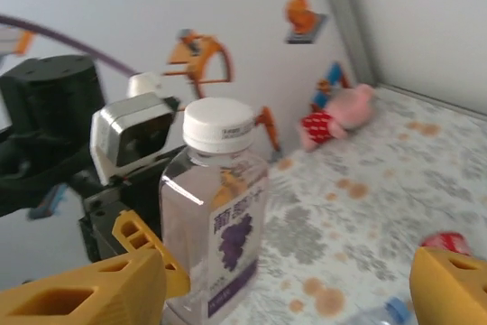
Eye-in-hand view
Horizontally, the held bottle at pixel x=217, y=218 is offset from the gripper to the left.
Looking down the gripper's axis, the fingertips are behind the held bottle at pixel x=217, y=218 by nine centimetres.
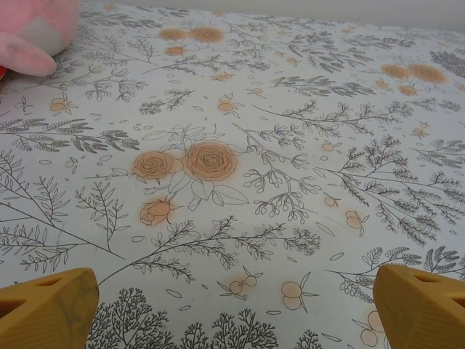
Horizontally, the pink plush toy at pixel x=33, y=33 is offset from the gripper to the left.
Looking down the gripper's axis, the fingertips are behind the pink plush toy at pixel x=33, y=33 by eighteen centimetres.
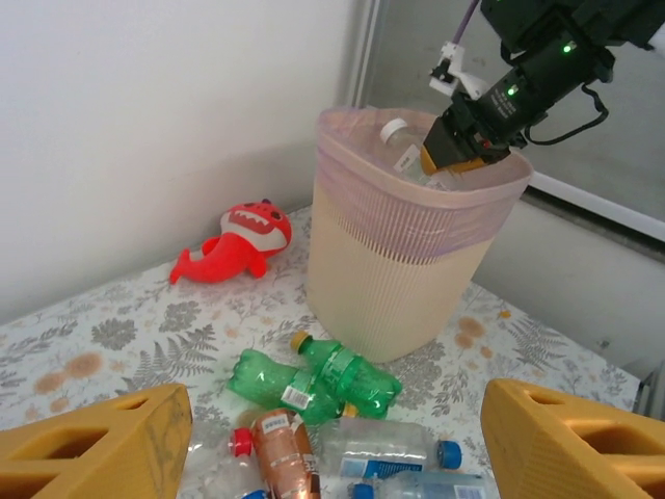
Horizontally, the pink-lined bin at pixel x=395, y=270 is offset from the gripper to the right.
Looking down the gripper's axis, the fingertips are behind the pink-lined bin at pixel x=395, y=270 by thirty-seven centimetres.
